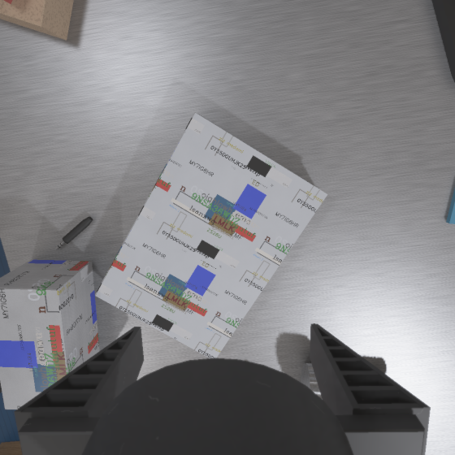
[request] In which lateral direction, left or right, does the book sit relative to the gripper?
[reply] left
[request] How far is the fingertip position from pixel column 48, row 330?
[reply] 22.4cm
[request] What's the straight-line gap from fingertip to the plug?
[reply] 25.5cm
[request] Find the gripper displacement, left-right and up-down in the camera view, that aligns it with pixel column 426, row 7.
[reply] right by 16.4cm; up by 19.4cm
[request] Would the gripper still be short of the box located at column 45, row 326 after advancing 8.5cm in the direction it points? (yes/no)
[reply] yes
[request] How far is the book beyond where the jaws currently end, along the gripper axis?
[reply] 17.7cm
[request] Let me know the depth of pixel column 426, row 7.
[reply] 30.3cm
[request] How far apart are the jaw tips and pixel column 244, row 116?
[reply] 23.2cm
